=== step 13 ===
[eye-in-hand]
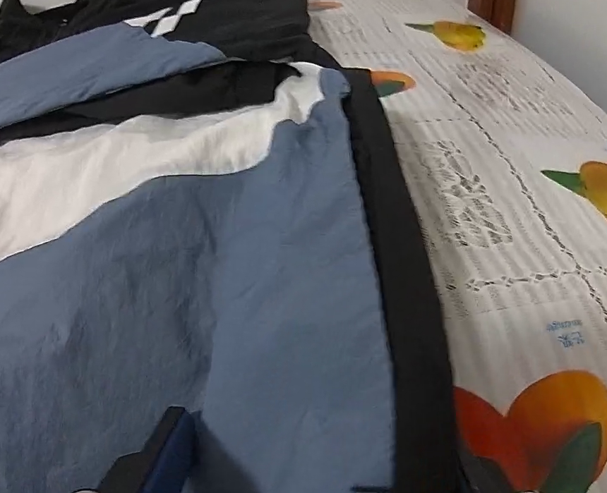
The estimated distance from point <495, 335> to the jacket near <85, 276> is 14 cm.
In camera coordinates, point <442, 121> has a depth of 25 cm.
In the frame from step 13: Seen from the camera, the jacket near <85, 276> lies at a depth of 14 cm.
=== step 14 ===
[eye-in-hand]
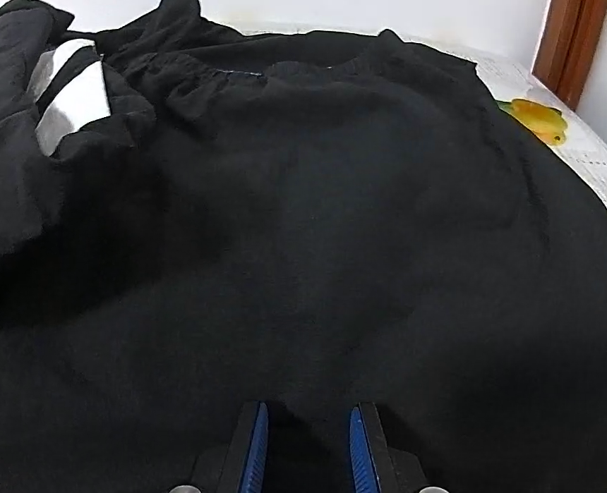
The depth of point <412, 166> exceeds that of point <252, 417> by 8 cm.
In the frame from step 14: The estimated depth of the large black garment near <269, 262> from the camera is 15 cm.
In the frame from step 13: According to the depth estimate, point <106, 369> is 12 cm from the camera.
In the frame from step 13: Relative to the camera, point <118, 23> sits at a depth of 38 cm.
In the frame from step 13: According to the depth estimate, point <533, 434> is 11 cm from the camera.
